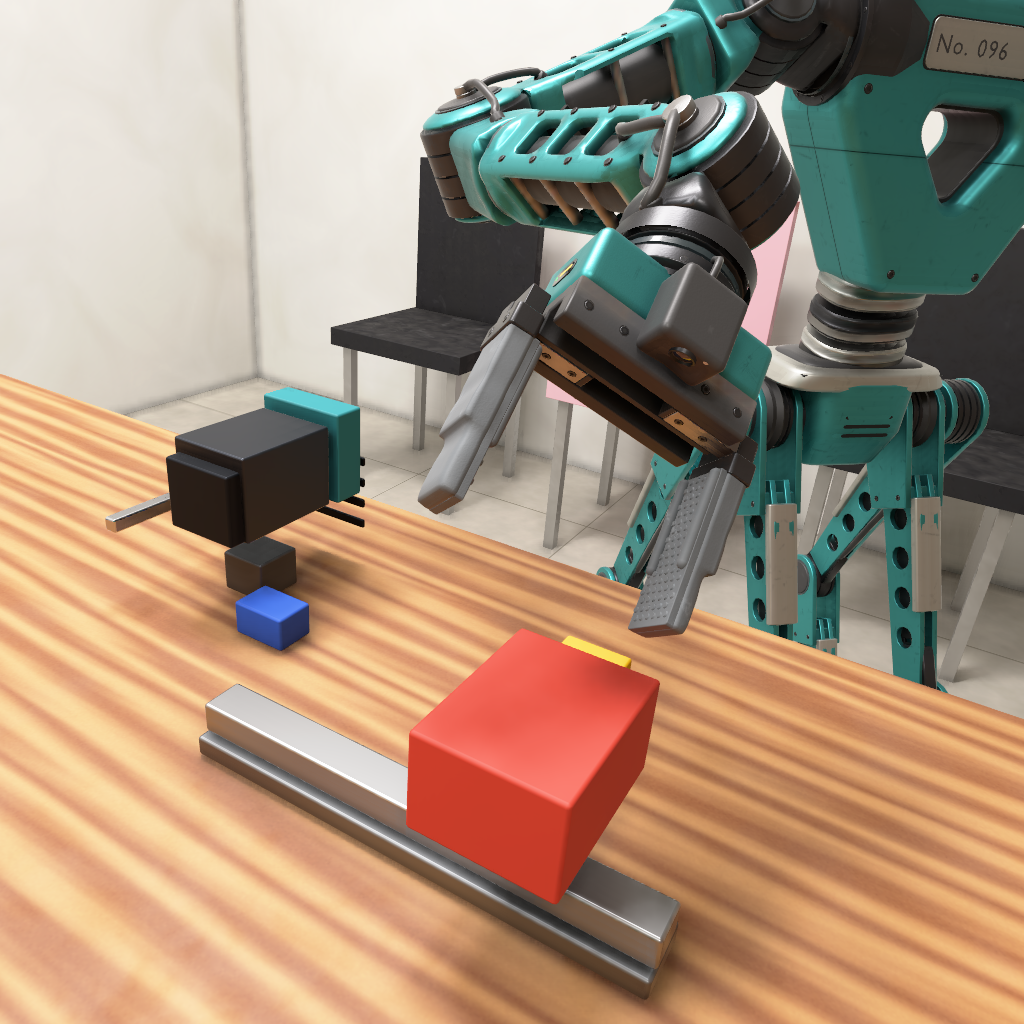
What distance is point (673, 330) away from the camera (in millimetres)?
318

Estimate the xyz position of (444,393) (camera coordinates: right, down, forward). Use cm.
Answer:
(-24.4, -42.9, 303.1)

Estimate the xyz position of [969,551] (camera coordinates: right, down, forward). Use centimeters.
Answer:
(127.0, 11.0, 232.4)

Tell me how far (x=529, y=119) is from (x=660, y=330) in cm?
28.6

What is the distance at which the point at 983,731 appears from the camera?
0.526 metres

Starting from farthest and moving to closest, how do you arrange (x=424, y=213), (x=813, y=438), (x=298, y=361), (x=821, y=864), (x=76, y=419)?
1. (x=298, y=361)
2. (x=424, y=213)
3. (x=813, y=438)
4. (x=76, y=419)
5. (x=821, y=864)

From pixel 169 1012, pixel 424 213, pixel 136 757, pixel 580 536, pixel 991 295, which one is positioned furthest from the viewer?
pixel 424 213

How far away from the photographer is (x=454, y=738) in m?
0.318

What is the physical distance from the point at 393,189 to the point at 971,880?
282.0cm

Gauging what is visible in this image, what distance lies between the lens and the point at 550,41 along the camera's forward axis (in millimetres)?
2421

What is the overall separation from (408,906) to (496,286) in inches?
91.21

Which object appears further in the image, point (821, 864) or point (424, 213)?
point (424, 213)

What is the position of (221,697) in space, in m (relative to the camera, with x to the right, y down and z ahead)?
(-0.156, 0.100, 0.451)

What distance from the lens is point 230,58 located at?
293.7 centimetres

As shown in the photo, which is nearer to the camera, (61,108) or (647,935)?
(647,935)

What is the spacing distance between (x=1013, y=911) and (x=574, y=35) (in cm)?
251.4

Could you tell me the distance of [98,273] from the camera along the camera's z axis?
2728 millimetres

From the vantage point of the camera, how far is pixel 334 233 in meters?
3.034

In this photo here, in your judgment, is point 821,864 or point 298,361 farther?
point 298,361

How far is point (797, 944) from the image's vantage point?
37.6 centimetres

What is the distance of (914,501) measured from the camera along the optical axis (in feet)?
3.314

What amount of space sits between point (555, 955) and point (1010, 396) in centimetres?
201.6

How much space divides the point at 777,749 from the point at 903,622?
644mm
